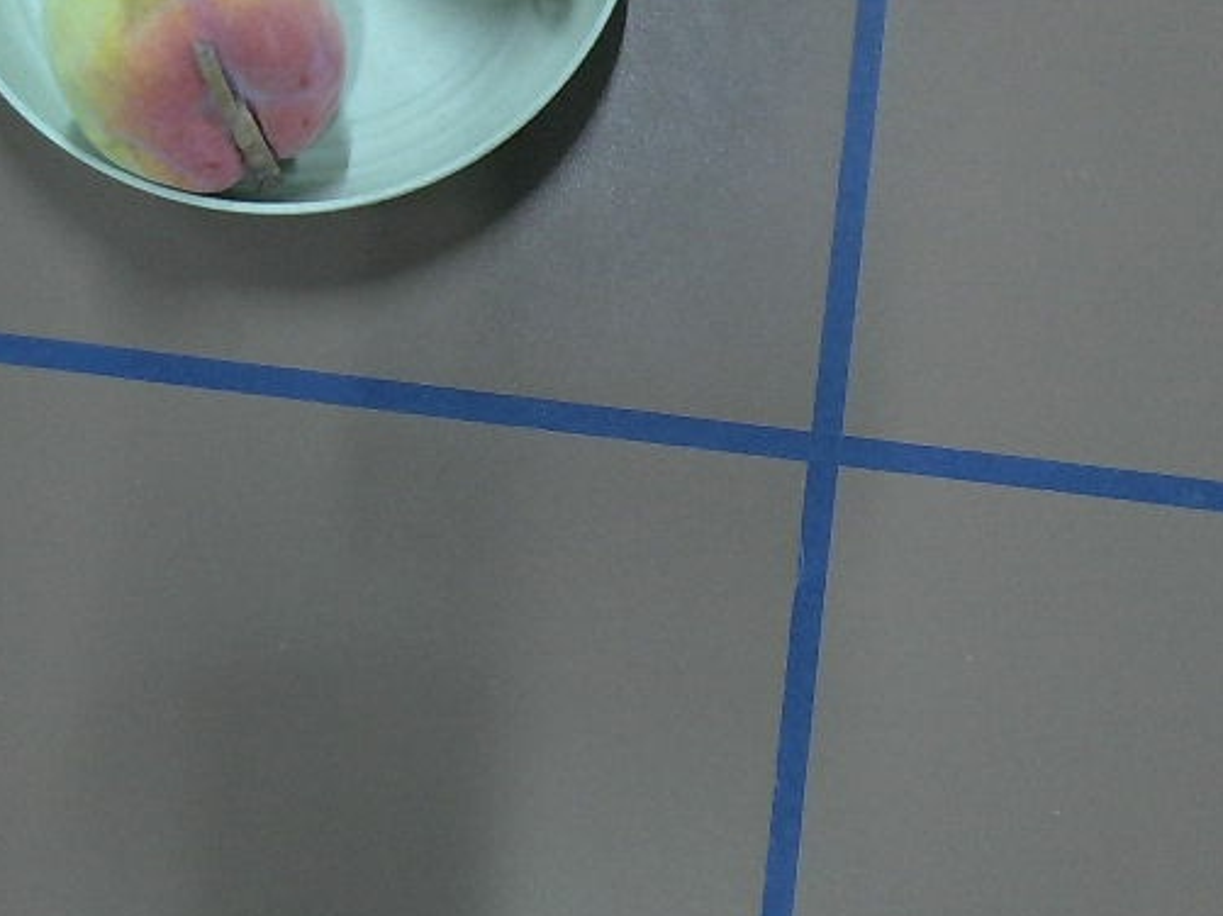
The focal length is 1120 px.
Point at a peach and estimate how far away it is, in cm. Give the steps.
Pixel: (196, 45)
Opposite edges: (52, 63), (344, 63)
Size in the image = 344 - 52 = 292 px
Physical size ≈ 8.0 cm
Distance = focal length · physical size / size in the image = 1120 · 8.0 / 292 = 30.7 cm
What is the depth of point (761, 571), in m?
0.368
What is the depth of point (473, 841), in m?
0.359
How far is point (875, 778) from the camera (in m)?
0.363
